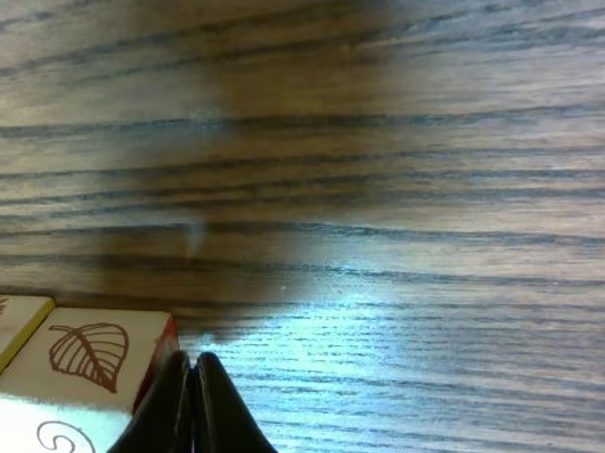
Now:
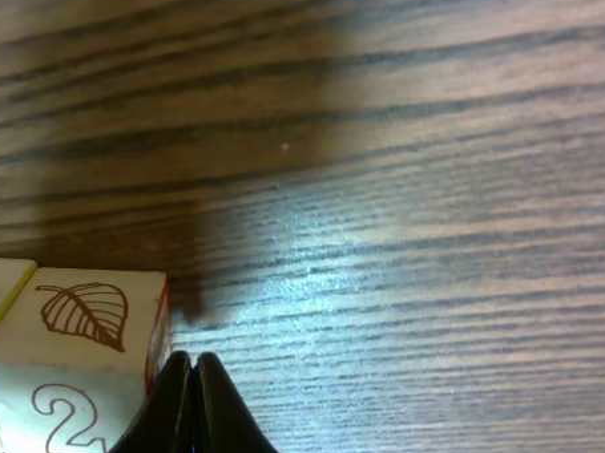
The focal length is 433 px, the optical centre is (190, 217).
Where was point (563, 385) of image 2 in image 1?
out of view
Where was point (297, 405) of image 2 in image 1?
out of view
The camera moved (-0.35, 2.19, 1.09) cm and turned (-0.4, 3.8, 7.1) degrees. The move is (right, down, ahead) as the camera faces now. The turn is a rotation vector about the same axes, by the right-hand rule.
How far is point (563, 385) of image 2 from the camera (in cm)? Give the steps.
Same point in image 1: out of view, so can't triangulate
Depth by eye ≈ 10.5 cm
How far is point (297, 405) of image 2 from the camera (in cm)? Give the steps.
Same point in image 1: out of view, so can't triangulate
Depth by eye ≈ 11.4 cm
